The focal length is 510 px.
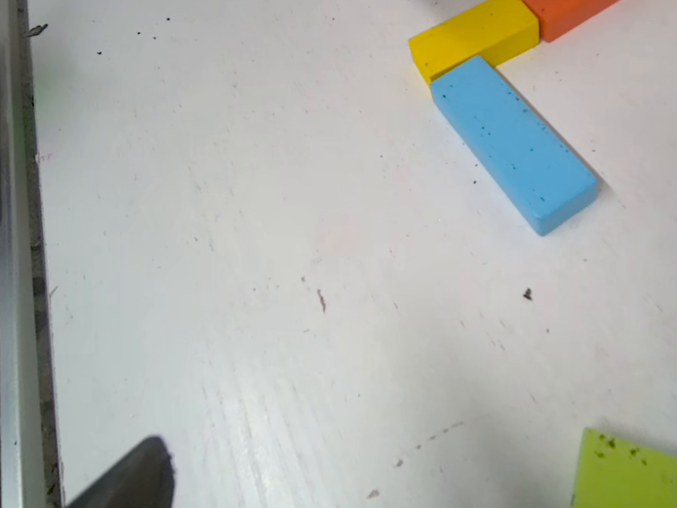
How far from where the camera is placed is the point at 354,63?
27.5 centimetres

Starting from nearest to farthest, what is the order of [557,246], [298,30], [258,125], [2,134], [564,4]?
[557,246] → [564,4] → [258,125] → [298,30] → [2,134]

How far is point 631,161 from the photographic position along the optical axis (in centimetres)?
19.8

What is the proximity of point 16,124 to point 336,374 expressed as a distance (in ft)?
0.908

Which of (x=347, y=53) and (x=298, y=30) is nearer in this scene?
(x=347, y=53)

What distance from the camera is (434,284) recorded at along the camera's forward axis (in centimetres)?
20.7

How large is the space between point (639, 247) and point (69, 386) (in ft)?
0.794

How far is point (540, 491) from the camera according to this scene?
0.545 ft

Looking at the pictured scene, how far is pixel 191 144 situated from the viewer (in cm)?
29.0

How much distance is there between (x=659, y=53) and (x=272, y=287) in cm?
20.4

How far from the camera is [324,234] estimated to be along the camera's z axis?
0.772 ft

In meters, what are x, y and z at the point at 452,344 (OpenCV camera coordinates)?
(0.044, 0.031, 0.195)

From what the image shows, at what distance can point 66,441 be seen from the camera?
0.238m

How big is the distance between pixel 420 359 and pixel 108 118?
23.9 cm

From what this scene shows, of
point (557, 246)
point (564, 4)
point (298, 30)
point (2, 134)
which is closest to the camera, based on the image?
point (557, 246)

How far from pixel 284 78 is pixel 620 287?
0.661 feet

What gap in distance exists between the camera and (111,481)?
0.305ft

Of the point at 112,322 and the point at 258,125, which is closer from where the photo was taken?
the point at 112,322

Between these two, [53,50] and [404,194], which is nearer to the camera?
[404,194]

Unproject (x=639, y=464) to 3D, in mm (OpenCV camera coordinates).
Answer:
(88, 56, 147)

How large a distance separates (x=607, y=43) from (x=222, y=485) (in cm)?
24.2

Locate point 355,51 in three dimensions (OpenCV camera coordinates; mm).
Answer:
(11, -107, 279)

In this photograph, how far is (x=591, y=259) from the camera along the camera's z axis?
18.8cm
